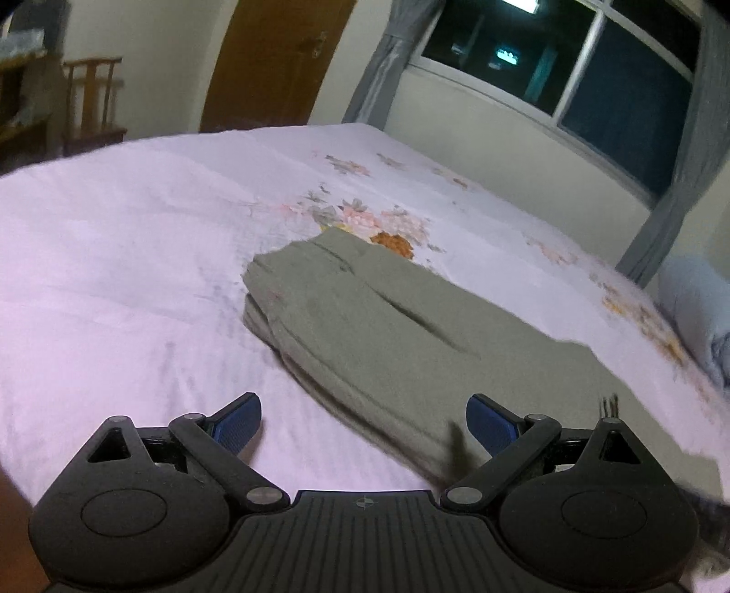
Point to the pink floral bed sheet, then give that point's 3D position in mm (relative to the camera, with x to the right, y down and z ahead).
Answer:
[137, 251], at (-181, -52, 225)

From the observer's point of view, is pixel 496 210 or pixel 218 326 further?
pixel 496 210

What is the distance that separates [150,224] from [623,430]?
0.345 meters

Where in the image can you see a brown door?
(274, 64)

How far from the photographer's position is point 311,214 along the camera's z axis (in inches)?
15.83

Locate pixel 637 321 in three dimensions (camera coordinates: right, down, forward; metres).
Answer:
(0.668, 0.011, 0.652)

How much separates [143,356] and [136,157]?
1.124 feet

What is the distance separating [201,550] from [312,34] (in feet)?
6.845

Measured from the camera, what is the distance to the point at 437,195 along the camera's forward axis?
2.353ft

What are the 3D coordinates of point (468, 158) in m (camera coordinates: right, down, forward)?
(0.509, -0.789, 1.523)

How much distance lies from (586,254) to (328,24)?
1.696 m

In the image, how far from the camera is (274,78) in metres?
1.556

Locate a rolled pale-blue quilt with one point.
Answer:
[694,310]

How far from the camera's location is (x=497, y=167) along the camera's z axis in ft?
4.917

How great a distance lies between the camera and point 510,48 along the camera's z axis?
4.044 ft

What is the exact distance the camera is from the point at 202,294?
0.731 feet

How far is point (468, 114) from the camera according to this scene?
1.427 meters

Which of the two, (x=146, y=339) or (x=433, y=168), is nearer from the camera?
(x=146, y=339)

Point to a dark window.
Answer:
[593, 69]

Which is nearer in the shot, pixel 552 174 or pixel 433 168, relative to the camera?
pixel 433 168

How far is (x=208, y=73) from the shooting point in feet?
5.292

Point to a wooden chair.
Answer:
(91, 101)
